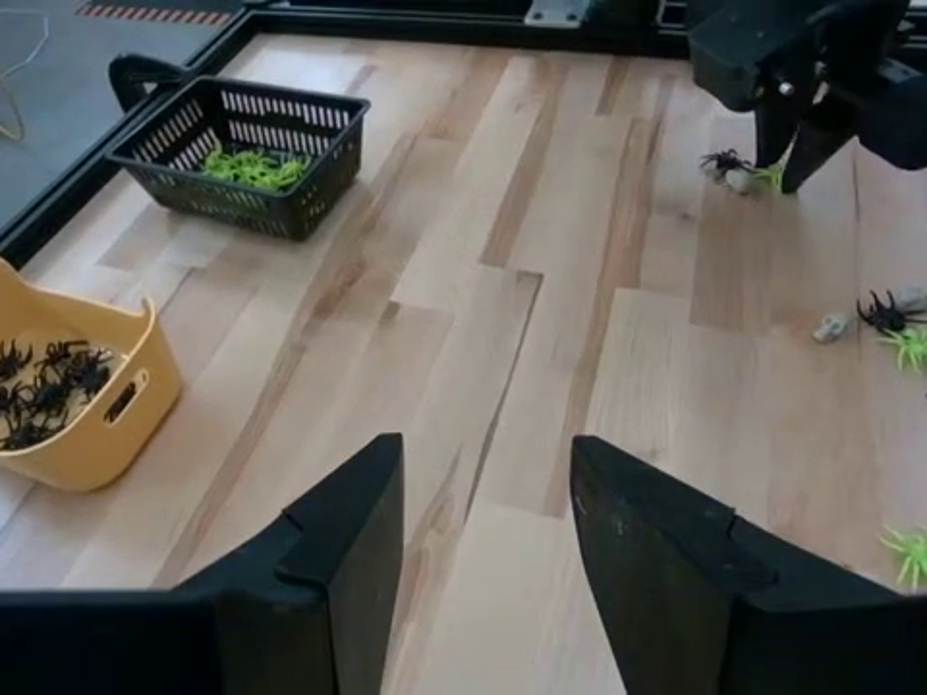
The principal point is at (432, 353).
(1) camera frame is x right, y up, z backward. where is the green spider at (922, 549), in inches?
Solution: 8.3, -3.3, -10.4
